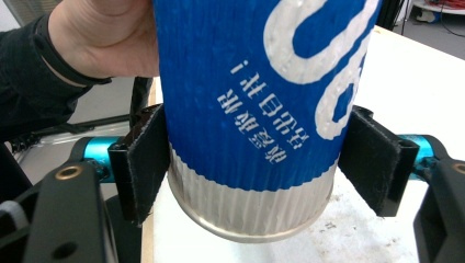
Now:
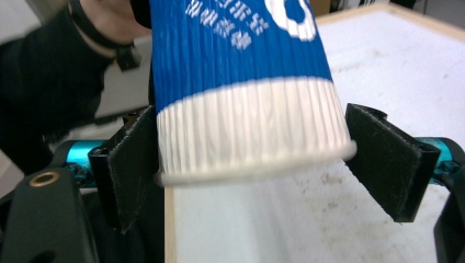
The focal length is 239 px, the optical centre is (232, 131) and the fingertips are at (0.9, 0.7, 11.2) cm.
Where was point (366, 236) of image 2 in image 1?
[369, 261]
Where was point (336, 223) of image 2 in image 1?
[335, 245]
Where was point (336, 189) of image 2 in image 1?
[333, 207]
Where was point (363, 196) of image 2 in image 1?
[363, 216]
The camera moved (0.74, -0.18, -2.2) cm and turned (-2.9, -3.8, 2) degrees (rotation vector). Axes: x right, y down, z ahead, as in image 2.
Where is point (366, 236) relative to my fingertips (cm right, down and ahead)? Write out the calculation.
Match in image 1: (369, 261)
Lens distortion: small
Corrected for the turn = (369, 261) rotated by (2.9, 3.8, -2) degrees = (391, 246)
Shift in x = 391 - 366 = 25 px
Pixels from centre = 391 - 232 = 159 px
Depth = (focal length * move right - pixels from centre * move ahead) / shift = (239 * 0.74 - 159 * (-2.2)) / 25 = (176.86 - (-349.8)) / 25 = 526.66 / 25 = 21.1 cm
Right of the camera ~ 12.0 cm
Down from the camera ~ 9.4 cm
Offset = (right, down, depth) - fingertips = (12.0, 9.4, 21.1) - (0.9, 0.7, 11.2) = (11.1, 8.7, 9.9) cm
Would closing now pinch that exact spot? no
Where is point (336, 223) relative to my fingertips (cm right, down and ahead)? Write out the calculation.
Match in image 1: (335, 245)
Lens distortion: small
Corrected for the turn = (335, 245) rotated by (2.9, 3.8, -2) degrees = (356, 230)
Shift in x = 356 - 336 = 20 px
Pixels from centre = 356 - 232 = 124 px
Depth = (focal length * move right - pixels from centre * move ahead) / shift = (239 * 0.74 - 124 * (-2.2)) / 20 = (176.86 - (-272.8)) / 20 = 449.66 / 20 = 22.5 cm
Right of the camera = (x - centre x) * depth / focal length = (336 - 232) * 22.5 / 239 = 9.8 cm
Down from the camera = (y - centre y) * depth / focal length = (223 - 131) * 22.5 / 239 = 8.7 cm
Offset = (right, down, depth) - fingertips = (9.8, 8.7, 22.5) - (0.9, 0.7, 11.2) = (8.9, 8.0, 11.3) cm
Would closing now pinch that exact spot? no
